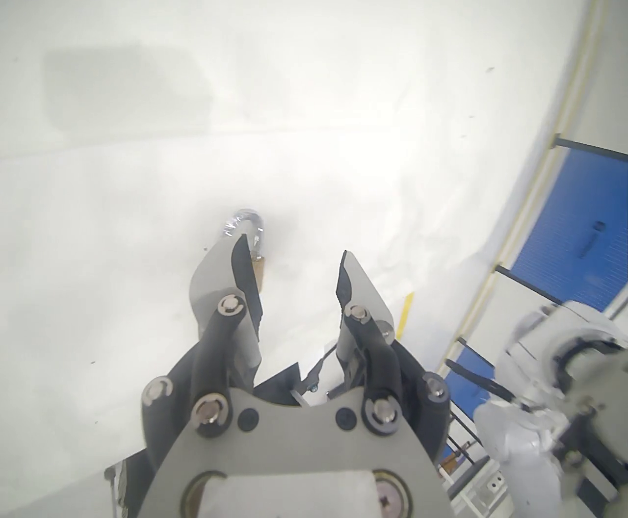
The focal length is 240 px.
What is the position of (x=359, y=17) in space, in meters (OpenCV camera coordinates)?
(0.034, -0.147, 0.133)

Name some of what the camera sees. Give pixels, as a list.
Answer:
- padlock (260, 269)

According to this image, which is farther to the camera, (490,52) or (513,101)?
(513,101)

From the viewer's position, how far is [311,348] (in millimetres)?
328

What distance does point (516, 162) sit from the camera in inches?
14.37

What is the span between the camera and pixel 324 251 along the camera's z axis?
0.23 meters

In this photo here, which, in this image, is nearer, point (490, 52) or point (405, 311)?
point (490, 52)

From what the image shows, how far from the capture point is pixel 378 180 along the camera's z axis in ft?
0.71

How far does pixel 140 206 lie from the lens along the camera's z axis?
0.13 m

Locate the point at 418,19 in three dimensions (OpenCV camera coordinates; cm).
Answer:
(8.1, -16.9, 15.2)

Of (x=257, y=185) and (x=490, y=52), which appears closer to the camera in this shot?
(x=257, y=185)

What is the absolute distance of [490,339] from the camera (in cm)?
300.4

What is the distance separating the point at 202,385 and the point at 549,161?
318.2 cm

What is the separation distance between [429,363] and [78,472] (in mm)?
3742

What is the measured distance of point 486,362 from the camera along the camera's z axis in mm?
3085

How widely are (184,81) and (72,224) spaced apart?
93 millimetres

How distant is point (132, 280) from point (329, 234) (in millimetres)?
157

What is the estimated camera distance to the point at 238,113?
5.08 inches
